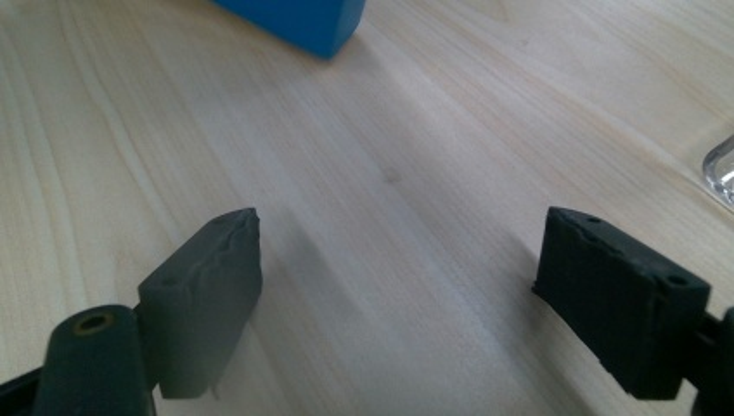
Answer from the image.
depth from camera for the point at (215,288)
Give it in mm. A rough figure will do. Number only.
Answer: 70
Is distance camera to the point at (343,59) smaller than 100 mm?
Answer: no
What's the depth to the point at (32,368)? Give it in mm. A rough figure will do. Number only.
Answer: 93
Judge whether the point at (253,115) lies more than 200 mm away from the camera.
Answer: no
